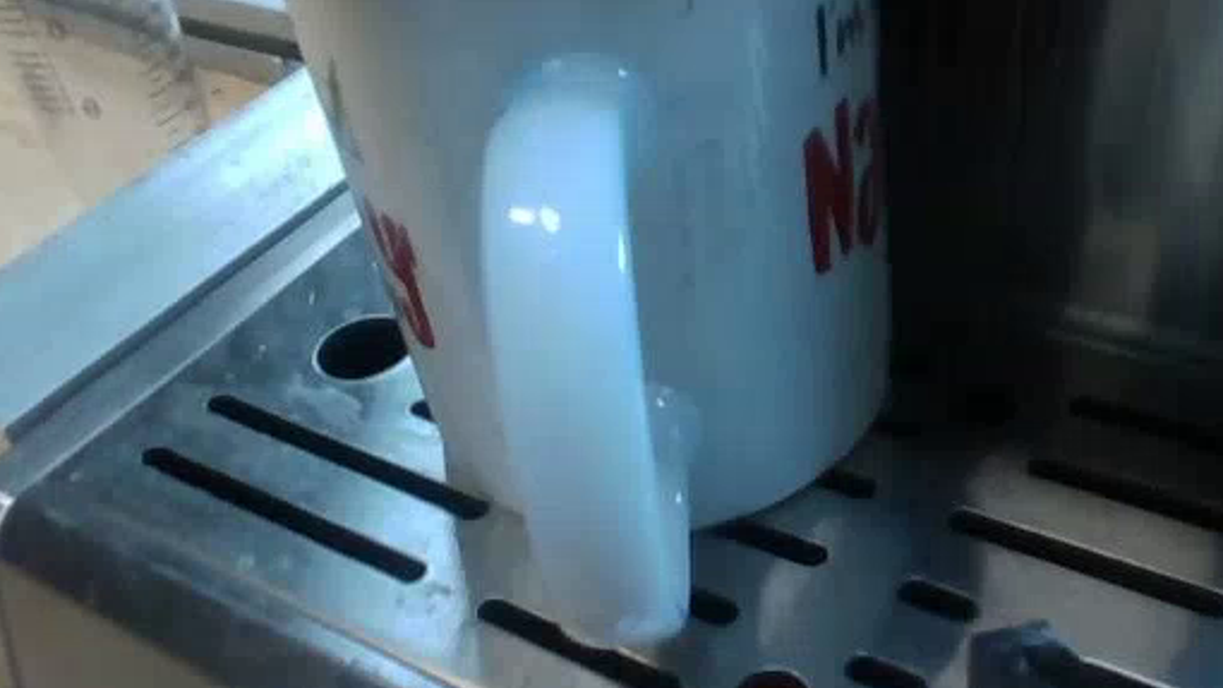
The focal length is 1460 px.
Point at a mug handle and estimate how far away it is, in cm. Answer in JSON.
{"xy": [581, 391], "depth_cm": 15.4}
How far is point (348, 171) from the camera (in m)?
0.208
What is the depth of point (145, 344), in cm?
30.1
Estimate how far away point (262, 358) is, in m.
0.281
